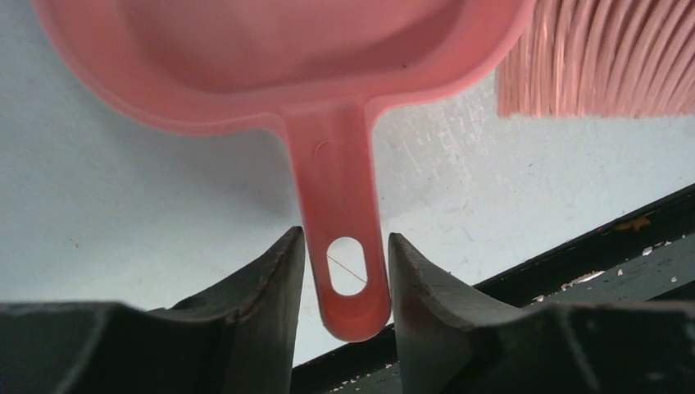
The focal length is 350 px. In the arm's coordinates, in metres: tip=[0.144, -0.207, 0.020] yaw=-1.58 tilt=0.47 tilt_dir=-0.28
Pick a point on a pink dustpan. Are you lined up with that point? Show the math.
Pink dustpan: pixel (295, 67)
Going straight down, the gripper lands at: (341, 223)
Error right in the picture ~ -0.017 m
Error up in the picture ~ 0.068 m
Picture right, in the arm's axes = (cos(yaw), sin(yaw)) = (cos(-1.58), sin(-1.58)) = (-0.009, -1.000)
Picture up, in the arm's axes = (-sin(yaw), cos(yaw)) = (1.000, -0.009)
Move = error right * picture right + error up * picture up = -0.017 * (-0.009, -1.000) + 0.068 * (1.000, -0.009) = (0.068, 0.016) m
Goal = tip + move = (0.144, -0.207) + (0.068, 0.016) = (0.212, -0.191) m
Distance to move = sqrt(0.068**2 + 0.016**2) = 0.070 m
Lined up (within 0.02 m)? 0.070 >= 0.02, so no
